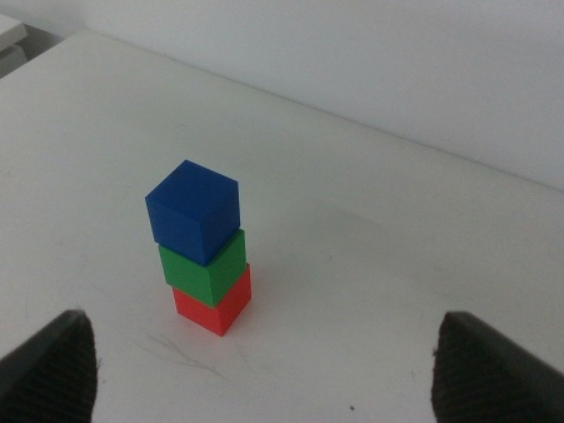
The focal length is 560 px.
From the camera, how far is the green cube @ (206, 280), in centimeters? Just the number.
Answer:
43.9
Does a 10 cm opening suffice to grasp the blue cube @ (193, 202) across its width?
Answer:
Yes
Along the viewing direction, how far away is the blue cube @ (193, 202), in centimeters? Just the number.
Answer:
41.1
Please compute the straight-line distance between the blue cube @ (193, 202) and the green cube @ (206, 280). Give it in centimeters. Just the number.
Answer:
6.8
